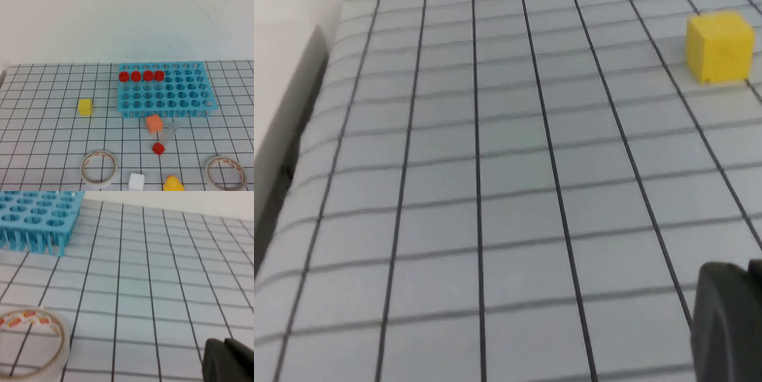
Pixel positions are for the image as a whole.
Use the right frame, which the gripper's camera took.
(1) How far is the cube at (718,47) from where the picture was taken?
Solution: 43.1 cm
(2) will need to grip the cube at (718,47), how wide is it
Solution: 5.0 cm
